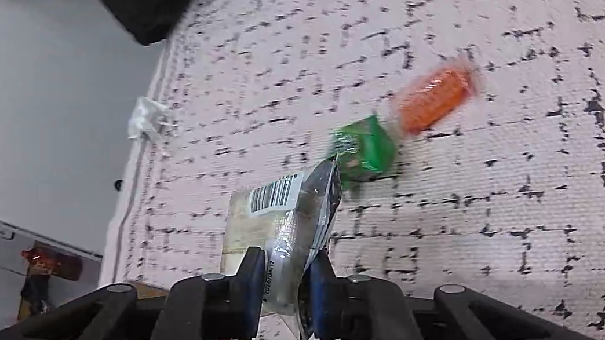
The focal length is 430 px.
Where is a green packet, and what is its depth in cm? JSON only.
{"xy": [364, 150], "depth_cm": 25.1}
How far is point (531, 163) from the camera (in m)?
0.198
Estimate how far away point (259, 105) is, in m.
0.399
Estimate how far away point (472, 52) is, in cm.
24.9
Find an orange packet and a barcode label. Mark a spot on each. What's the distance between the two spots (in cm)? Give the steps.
Orange packet: pixel (435, 95), depth ≈ 24.4 cm
Barcode label: pixel (280, 194), depth ≈ 14.6 cm
Difference across the image ≈ 10.2 cm
Depth difference = 24.4 − 14.6 = 9.8 cm
Straight-line distance = √(difference across the image² + depth difference²) = √(10.2² + 9.8²) = 14.1 cm
